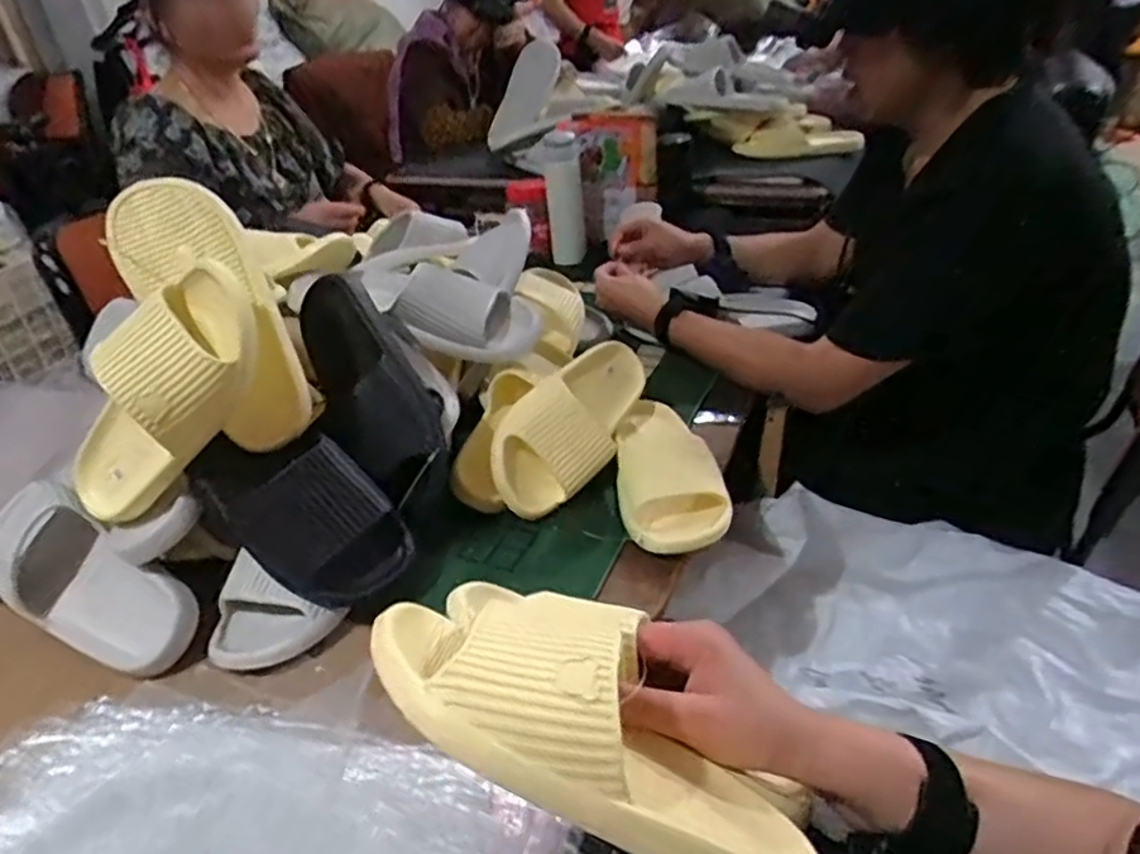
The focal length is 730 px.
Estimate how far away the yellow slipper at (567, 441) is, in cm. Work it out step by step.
Opposite edges: (498, 494), (637, 356)
Actual size across the view ≈ 21.0 cm
Size in the image = √((637 - 498)² + (494 - 356)²) = 196 px
Depth = focal length · actual size / size in the image = 730 · 21.0 / 196 = 78.2 cm
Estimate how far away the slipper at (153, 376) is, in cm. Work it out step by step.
Opposite edges: (248, 292), (73, 484)
Actual size across the view ≈ 21.4 cm
Size in the image = √((248 - 73)² + (484 - 292)²) = 260 px
Depth = focal length · actual size / size in the image = 730 · 21.4 / 260 = 60.1 cm
